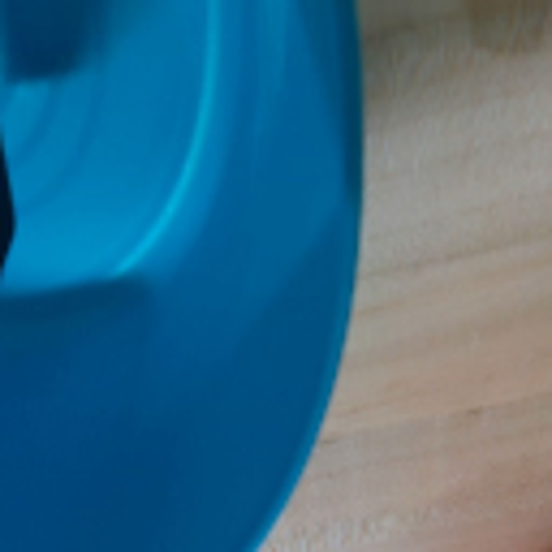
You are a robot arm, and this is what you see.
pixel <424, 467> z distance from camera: 0.11 metres
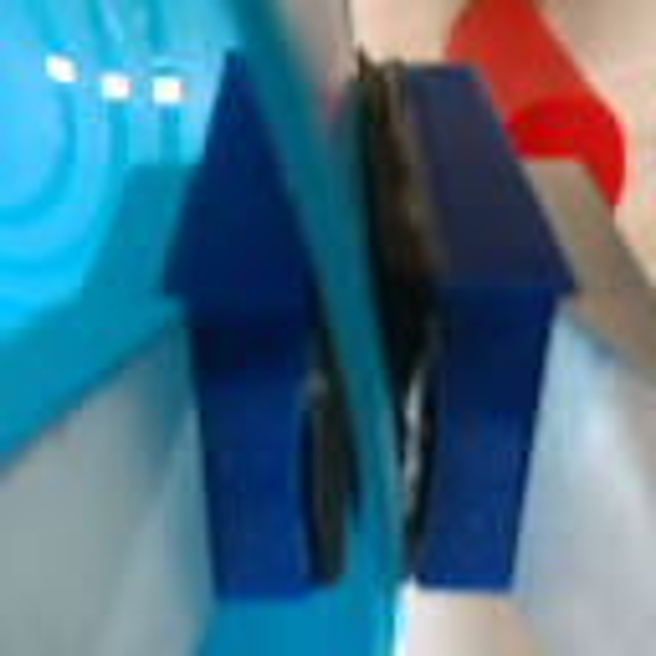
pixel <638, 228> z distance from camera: 0.37 metres
